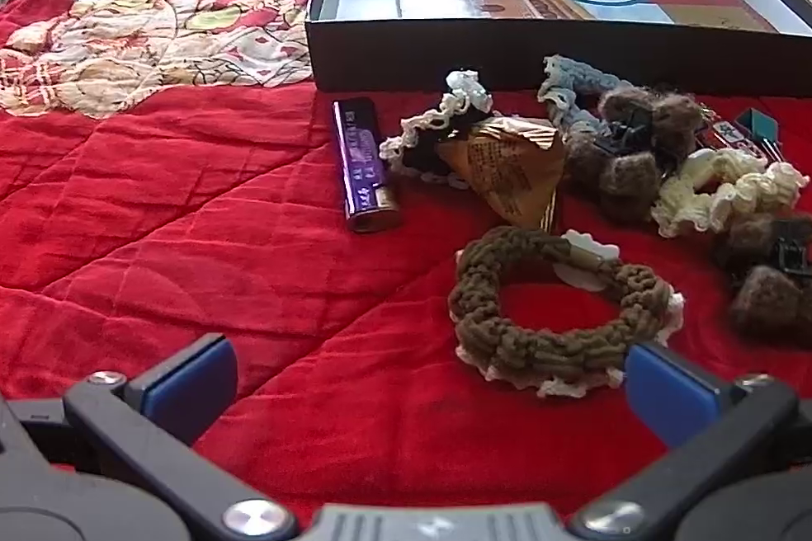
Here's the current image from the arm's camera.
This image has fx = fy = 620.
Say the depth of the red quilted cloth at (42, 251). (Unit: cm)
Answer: about 22.6 centimetres
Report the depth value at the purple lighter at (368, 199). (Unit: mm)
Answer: about 240 millimetres
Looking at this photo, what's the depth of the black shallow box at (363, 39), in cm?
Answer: about 29.5 centimetres
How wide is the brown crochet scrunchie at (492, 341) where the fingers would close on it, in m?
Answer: about 0.067 metres
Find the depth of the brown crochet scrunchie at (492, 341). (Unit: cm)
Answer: about 18.0 centimetres
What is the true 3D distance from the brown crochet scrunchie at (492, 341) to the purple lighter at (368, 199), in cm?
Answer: about 8.5 centimetres
